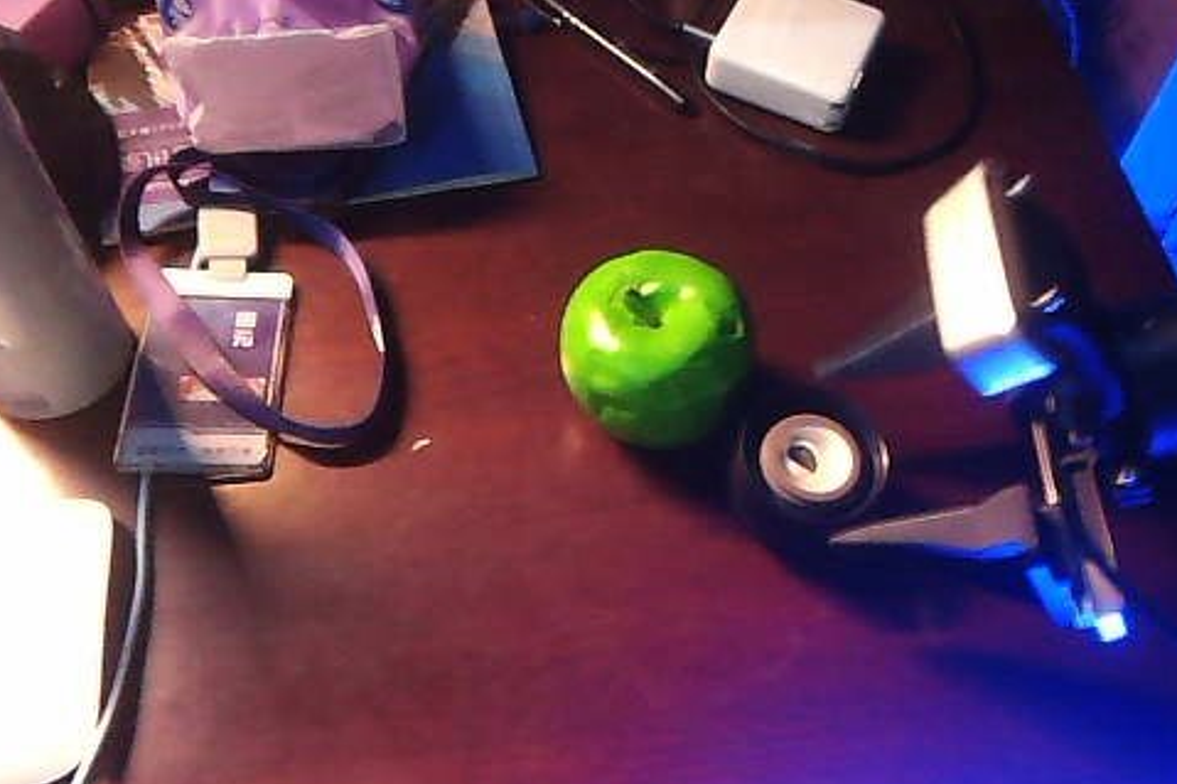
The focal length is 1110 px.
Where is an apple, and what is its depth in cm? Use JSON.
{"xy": [657, 330], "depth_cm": 44.0}
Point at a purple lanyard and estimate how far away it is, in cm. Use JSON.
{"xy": [175, 318], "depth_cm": 49.7}
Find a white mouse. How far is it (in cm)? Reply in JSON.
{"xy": [23, 581], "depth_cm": 42.3}
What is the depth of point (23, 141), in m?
0.392
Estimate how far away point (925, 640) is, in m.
0.449
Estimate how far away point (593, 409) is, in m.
0.459
